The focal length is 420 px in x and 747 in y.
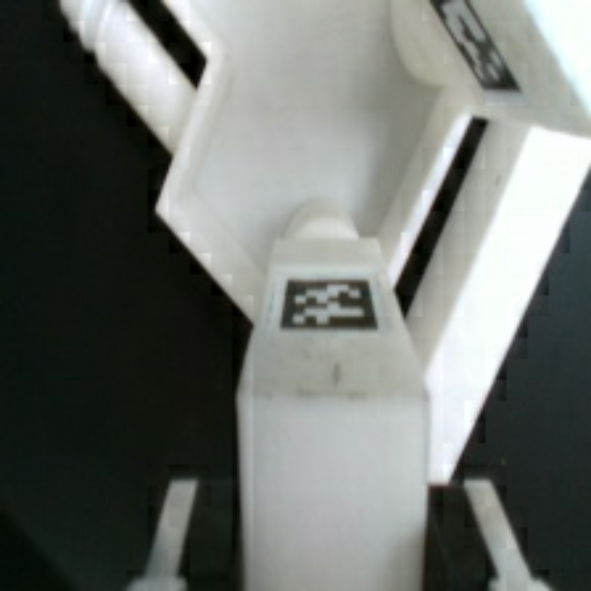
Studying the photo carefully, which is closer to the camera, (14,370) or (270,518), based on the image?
(270,518)

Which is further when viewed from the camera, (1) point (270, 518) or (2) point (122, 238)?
(2) point (122, 238)

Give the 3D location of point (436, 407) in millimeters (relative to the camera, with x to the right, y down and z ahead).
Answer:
(46, 22, 141)

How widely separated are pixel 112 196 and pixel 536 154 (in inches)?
5.87

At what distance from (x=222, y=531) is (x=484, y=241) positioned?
100 mm

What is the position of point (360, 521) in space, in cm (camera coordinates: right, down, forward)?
(1.0, 2.2, 7.0)

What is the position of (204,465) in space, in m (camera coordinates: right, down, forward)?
(-0.040, 0.042, 0.177)

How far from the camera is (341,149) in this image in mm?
156

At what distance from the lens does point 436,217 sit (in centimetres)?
16.2

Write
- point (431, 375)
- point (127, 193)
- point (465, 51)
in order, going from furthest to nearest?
point (127, 193)
point (431, 375)
point (465, 51)

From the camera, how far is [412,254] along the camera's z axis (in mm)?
164

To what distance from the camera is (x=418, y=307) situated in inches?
6.25

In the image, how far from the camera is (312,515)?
0.070 m

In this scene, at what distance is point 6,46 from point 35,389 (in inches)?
2.97

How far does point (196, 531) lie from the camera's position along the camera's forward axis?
74 millimetres

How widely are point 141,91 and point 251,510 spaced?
0.096 m

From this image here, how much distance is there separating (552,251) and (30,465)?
219 millimetres

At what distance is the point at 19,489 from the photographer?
0.178 m

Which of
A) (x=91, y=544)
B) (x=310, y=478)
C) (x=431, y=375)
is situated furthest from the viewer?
(x=91, y=544)

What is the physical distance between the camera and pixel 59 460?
176mm

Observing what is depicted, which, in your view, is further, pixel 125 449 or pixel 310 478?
pixel 125 449

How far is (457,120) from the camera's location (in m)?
0.131

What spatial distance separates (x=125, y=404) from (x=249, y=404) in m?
0.123
